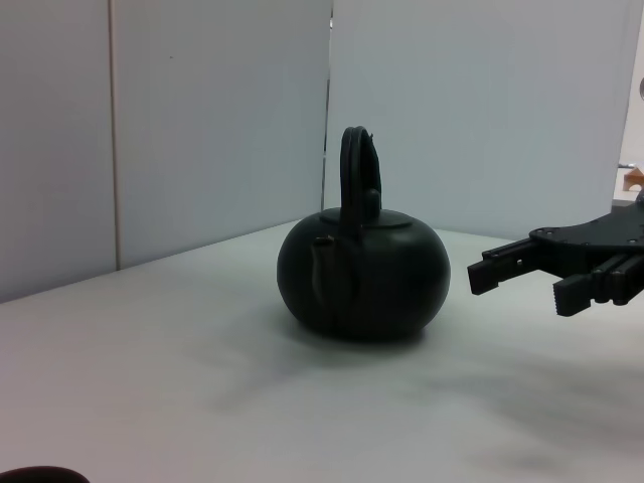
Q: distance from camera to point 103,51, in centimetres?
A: ~54 centimetres
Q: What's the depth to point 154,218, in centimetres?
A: ~63 centimetres
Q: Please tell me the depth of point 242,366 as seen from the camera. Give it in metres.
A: ~0.40 metres
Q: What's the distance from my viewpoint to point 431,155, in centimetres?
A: ~84 centimetres
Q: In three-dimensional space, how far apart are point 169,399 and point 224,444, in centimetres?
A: ~6 centimetres
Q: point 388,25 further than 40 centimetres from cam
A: yes
